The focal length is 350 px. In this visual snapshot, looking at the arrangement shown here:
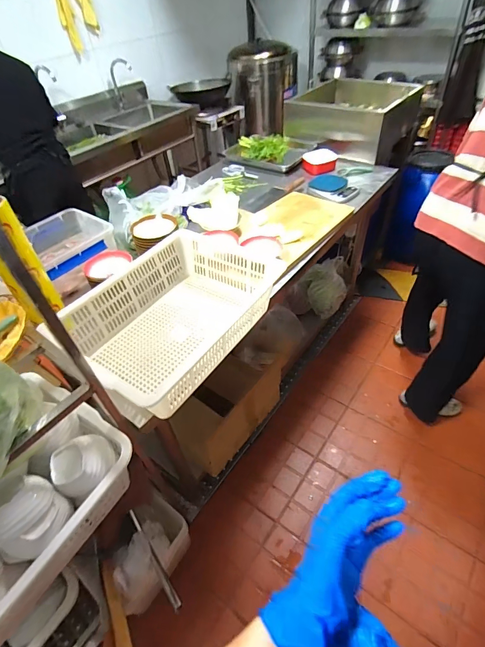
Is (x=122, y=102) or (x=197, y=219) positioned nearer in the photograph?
(x=197, y=219)

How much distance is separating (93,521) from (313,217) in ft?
3.535

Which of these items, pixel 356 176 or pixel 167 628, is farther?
pixel 356 176

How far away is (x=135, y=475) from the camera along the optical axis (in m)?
0.804

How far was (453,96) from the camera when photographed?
85.34 inches

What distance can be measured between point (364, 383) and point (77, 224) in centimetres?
133.0

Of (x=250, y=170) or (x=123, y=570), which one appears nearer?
(x=123, y=570)

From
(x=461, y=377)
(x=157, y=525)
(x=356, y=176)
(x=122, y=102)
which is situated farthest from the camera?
(x=122, y=102)

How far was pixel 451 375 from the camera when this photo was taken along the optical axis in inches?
45.97

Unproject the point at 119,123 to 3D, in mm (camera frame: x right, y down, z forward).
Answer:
(-843, -1373, 2406)

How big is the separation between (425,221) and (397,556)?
1026 millimetres

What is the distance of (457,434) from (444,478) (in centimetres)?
17.2

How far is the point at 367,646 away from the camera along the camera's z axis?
30.2cm

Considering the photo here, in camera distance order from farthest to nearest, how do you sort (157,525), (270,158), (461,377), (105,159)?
(105,159)
(270,158)
(461,377)
(157,525)

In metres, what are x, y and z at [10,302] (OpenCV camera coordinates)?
(-0.483, -0.044, 0.730)

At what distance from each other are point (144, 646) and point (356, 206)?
153.9 centimetres

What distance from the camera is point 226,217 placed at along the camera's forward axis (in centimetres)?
116.9

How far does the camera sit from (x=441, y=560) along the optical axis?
107.4 cm

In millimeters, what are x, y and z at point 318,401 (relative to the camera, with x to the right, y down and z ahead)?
(335, 347, 1550)

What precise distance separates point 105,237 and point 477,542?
154.2cm

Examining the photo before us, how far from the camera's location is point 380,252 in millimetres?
2110

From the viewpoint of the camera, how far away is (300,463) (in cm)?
136.5

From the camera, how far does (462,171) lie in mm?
935
